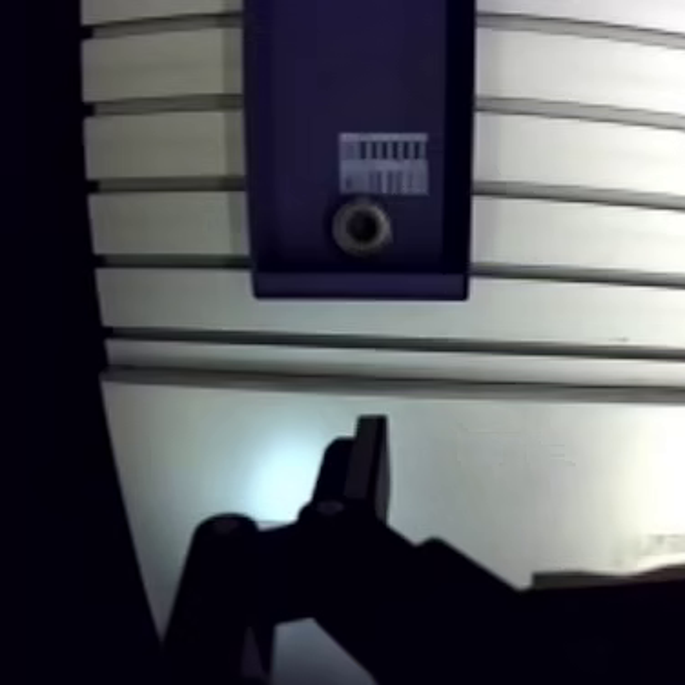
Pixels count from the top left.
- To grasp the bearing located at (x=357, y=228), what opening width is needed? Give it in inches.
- Maybe 1.3 in.
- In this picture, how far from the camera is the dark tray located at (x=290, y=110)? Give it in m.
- Looks like 0.377 m.
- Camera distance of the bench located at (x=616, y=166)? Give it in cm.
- It's 39.6 cm away.
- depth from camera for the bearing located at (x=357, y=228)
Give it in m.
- About 0.400 m from the camera.
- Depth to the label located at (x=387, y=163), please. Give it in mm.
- Somewhere near 390 mm.
